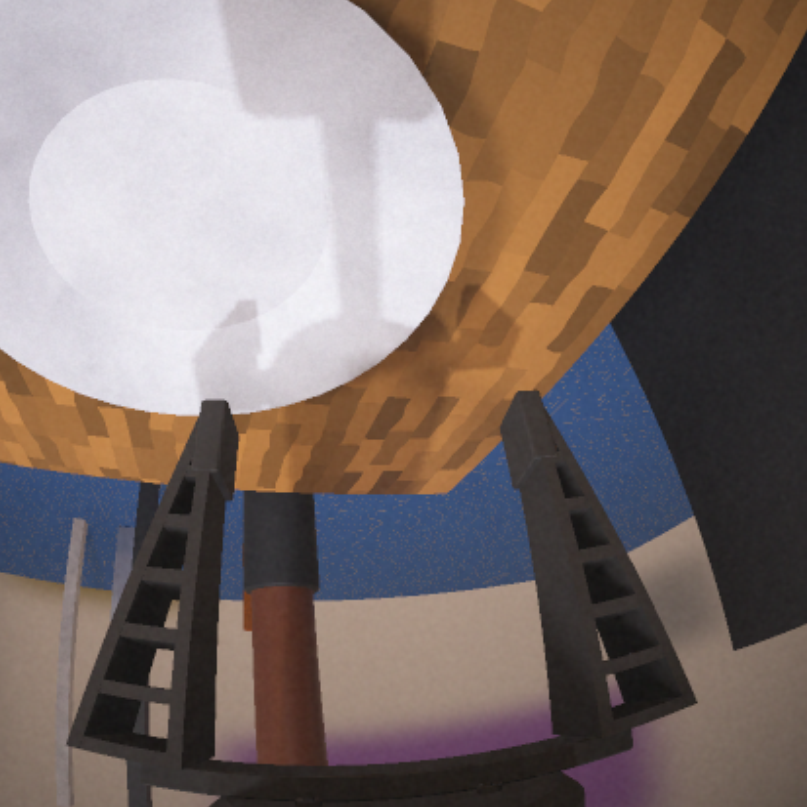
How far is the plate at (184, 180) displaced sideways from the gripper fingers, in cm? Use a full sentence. To be in line with the plate, the fingertips should slide 5.5 cm left.
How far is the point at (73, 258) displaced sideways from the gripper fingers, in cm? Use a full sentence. To be in line with the point at (73, 258), the fingertips should slide 10.2 cm left.
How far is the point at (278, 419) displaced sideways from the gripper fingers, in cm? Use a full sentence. To be in line with the point at (278, 419), the fingertips should slide 3.9 cm left.
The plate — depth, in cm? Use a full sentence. From the viewpoint of this photo, the plate is 13.7 cm away.
